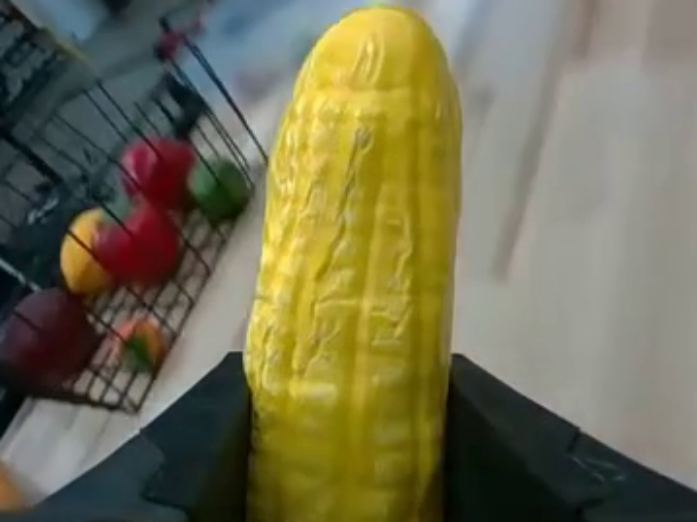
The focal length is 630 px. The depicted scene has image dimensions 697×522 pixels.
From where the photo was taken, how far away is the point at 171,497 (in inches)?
2.31

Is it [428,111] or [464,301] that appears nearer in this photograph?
[428,111]

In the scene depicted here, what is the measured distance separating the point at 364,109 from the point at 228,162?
420 millimetres

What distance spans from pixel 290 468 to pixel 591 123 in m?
0.318

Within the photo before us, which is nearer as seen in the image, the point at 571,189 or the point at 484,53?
the point at 571,189

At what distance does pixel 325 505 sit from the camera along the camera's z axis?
0.269 ft

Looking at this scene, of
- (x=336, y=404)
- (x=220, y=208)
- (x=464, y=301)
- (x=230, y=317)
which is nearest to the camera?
(x=336, y=404)

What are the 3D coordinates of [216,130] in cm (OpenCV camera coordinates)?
(-13.7, -13.3, 63.7)

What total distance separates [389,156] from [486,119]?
13.17 inches

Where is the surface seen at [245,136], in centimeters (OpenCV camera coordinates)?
(-9.8, -11.7, 58.7)

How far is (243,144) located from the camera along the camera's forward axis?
0.580 m

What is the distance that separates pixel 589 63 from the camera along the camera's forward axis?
384 mm

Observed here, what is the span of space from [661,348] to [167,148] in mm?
406

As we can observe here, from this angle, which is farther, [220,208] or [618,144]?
[220,208]

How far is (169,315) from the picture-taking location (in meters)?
0.464

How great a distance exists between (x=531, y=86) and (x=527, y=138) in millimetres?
47

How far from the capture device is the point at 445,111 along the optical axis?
0.297ft

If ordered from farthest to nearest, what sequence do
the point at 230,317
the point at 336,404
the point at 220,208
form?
the point at 220,208 > the point at 230,317 > the point at 336,404

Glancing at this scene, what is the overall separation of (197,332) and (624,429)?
28.3cm

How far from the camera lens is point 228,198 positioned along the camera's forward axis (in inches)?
19.19

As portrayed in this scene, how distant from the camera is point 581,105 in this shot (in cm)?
36.5

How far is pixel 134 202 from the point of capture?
483 millimetres

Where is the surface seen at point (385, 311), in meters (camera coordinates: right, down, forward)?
(0.005, 0.007, 0.084)
